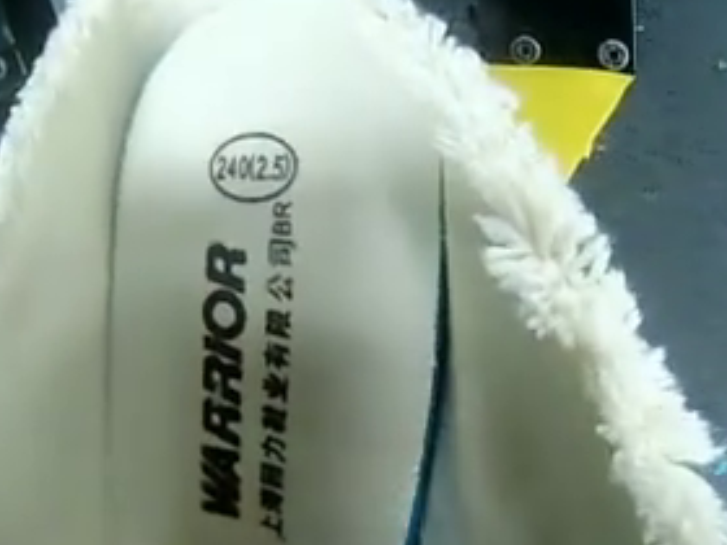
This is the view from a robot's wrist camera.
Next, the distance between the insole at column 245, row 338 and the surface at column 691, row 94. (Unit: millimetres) Around 98 millimeters.
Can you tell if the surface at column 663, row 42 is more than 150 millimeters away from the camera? No.
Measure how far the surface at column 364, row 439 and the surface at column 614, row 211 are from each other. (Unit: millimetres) Around 62 millimeters.
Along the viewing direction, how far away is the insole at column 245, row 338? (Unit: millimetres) Around 92 millimeters.
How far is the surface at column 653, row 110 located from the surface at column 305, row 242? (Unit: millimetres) Around 72 millimeters.
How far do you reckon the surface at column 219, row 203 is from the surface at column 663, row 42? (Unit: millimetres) Around 93 millimeters.
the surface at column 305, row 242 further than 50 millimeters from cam Yes.
